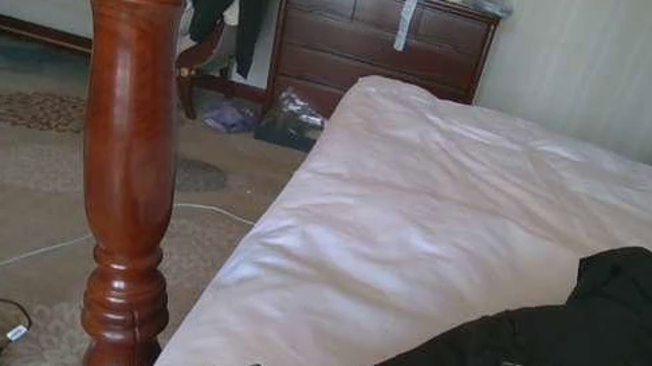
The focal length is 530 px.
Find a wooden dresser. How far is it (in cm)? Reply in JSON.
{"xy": [340, 19], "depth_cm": 286.9}
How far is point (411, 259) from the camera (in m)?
0.589
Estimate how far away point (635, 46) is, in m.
3.230
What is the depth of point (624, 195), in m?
1.104
